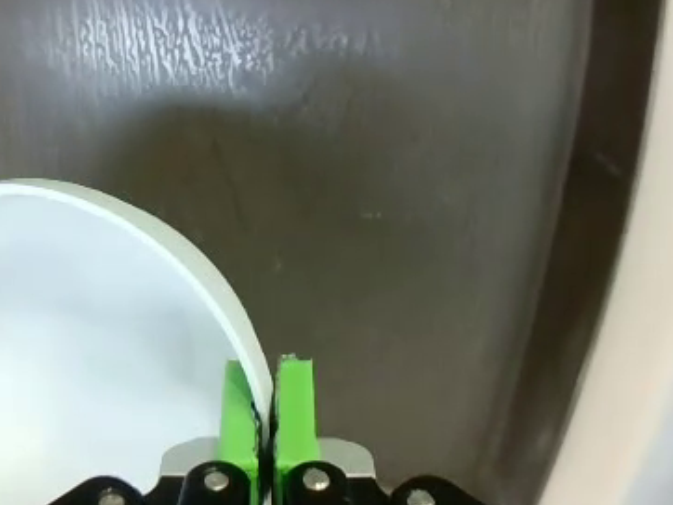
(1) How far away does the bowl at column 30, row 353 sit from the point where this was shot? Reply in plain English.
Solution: That's 16.6 centimetres.
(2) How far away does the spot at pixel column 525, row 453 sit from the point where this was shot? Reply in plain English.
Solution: That's 28.3 centimetres.
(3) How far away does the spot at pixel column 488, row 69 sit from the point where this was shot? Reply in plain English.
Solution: That's 23.5 centimetres.
